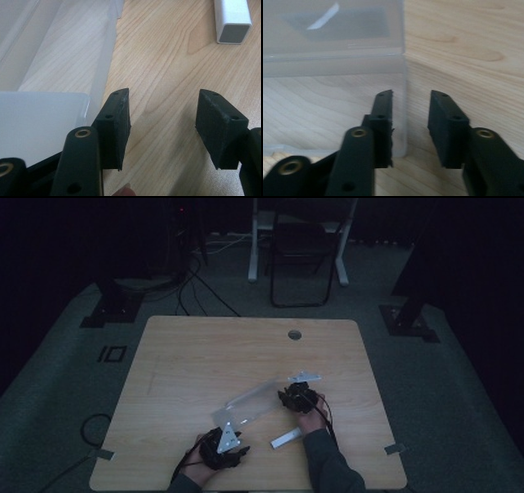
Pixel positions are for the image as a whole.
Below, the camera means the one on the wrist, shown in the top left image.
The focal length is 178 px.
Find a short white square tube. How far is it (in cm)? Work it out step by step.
Pixel: (232, 20)
Endpoints: (216, 22), (251, 20)
Apparent span = sqrt((251 - 216)^2 + (22 - 20)^2) = 35 px
Actual span ≈ 2.5 cm
Depth = focal length * actual span / apparent span = 178 * 2.5 / 35 = 12.7 cm
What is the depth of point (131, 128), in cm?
11.5
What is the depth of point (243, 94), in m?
0.12
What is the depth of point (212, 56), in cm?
13.6
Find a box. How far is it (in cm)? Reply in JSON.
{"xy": [36, 61], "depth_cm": 15.1}
